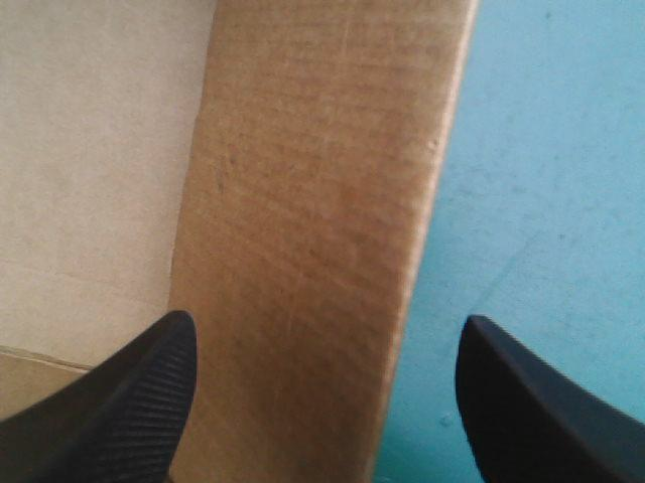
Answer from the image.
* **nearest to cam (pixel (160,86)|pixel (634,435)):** pixel (634,435)
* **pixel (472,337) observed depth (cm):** 11.0
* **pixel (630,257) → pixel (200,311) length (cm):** 17.1
